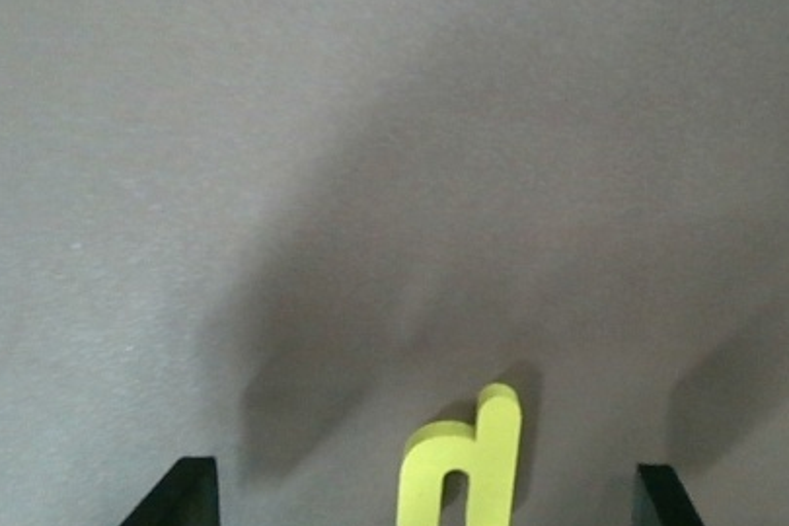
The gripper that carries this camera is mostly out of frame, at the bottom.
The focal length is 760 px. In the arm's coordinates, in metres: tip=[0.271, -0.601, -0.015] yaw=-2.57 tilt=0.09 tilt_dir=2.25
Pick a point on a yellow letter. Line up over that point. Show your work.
Yellow letter: at (443, 449)
Spot straight below the gripper: (426, 504)
Offset right in the image: about 0.004 m
Offset up in the image: about 0.020 m
Image right, in the arm's axes = (cos(yaw), sin(yaw)) = (cos(-2.57), sin(-2.57)) = (-0.841, -0.541)
Image up, in the arm's axes = (-sin(yaw), cos(yaw)) = (0.541, -0.841)
Move = offset right * image right + offset up * image up = 0.004 * (-0.841, -0.541) + 0.020 * (0.541, -0.841) = (0.007, -0.019) m
Goal = tip + move = (0.271, -0.601) + (0.007, -0.019) = (0.278, -0.620) m
Distance to move = sqrt(0.007^2 + (-0.019)^2) = 0.02025 m
Lined up to begin with (within 0.02 m)? 0.02025 >= 0.02, so no
